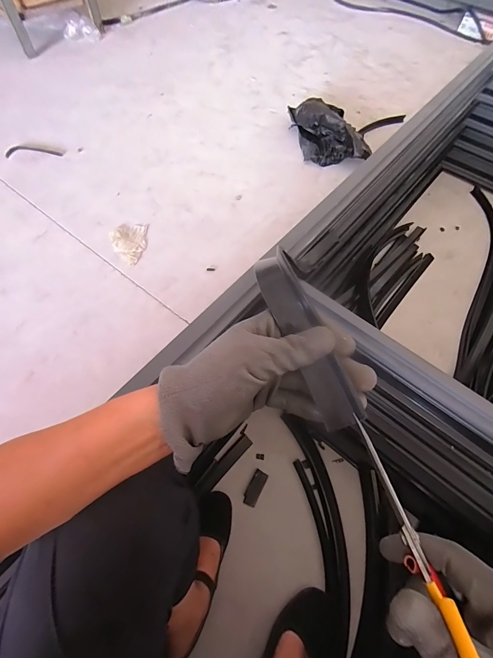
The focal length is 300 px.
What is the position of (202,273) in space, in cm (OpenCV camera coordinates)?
(-14.0, -17.4, 96.0)

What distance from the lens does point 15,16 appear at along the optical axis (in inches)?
57.60

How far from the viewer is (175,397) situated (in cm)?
19.6

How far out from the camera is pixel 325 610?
57.2 cm

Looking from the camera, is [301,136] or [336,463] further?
[301,136]

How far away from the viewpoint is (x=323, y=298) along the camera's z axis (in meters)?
0.462

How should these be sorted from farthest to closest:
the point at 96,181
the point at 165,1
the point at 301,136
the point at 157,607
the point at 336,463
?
the point at 165,1 → the point at 301,136 → the point at 96,181 → the point at 336,463 → the point at 157,607

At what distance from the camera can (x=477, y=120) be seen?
1.132 meters

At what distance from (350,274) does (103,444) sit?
0.885m

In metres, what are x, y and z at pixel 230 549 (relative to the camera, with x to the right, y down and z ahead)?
(-0.031, 0.445, 0.613)

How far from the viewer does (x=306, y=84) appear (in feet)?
5.057

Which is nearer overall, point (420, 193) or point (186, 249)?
point (186, 249)

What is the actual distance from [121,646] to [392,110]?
1.914 metres

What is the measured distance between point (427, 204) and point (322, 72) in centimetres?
102.9

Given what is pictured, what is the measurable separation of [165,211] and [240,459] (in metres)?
0.838

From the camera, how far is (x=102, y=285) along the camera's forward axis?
906 millimetres

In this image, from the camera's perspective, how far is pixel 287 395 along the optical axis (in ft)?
0.827

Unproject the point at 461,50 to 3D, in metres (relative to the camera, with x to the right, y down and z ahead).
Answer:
(1.364, -1.762, 1.928)

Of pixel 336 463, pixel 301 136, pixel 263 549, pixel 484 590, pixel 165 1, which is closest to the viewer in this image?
pixel 484 590

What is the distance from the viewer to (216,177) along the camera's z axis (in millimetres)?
1151

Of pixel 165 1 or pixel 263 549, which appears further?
pixel 165 1

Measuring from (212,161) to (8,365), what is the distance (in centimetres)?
97.3

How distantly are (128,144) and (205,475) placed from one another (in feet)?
4.127
